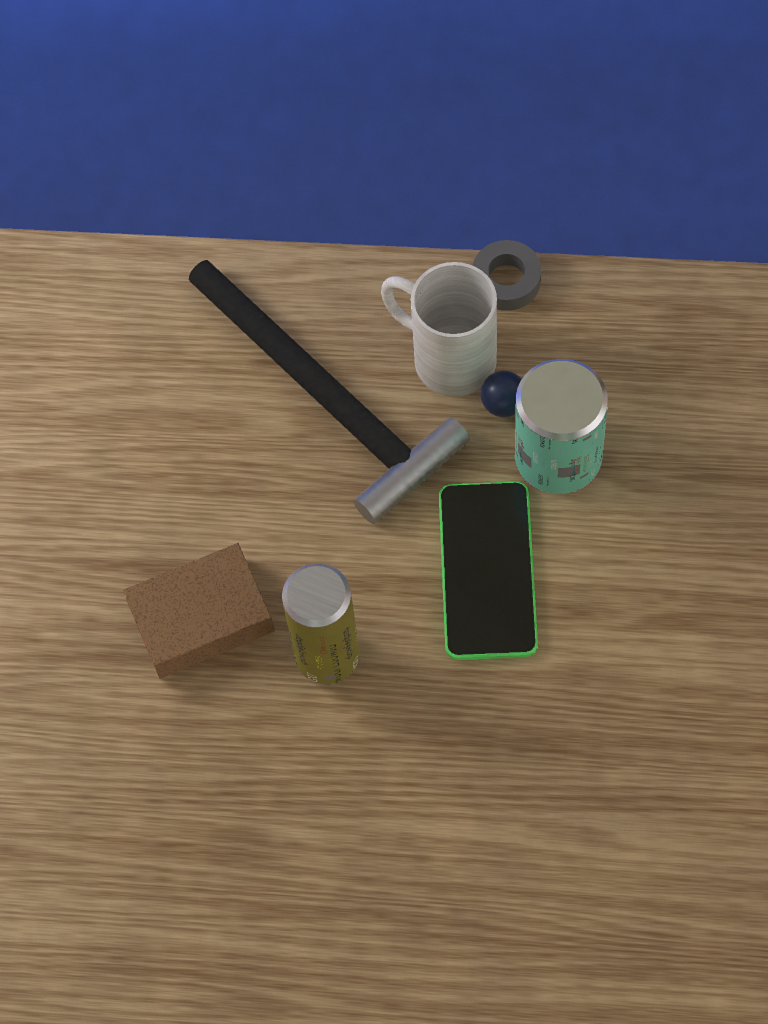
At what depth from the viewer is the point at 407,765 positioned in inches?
73.29

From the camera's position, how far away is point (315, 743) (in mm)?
1873

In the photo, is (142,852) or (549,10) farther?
(549,10)

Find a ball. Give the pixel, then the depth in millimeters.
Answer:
[500, 393], 1955 millimeters

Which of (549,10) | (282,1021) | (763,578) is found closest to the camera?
(282,1021)

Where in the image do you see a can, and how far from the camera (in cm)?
[321,623], 177.4 cm

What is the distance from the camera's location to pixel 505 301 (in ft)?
6.615

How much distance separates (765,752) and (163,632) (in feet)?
1.617

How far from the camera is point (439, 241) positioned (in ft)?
8.433

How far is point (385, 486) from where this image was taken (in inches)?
76.22

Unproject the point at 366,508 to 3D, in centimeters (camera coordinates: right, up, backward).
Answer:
(-1.5, 0.3, -192.9)

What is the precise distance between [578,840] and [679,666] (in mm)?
169

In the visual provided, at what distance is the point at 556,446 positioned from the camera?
1869mm

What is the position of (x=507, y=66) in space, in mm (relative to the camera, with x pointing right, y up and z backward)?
(120, 434, -2263)

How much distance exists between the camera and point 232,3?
7.235ft

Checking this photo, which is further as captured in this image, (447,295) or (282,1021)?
(447,295)

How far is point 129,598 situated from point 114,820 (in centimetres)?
18.1

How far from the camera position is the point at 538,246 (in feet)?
8.411

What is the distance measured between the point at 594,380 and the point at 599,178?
60.8 centimetres
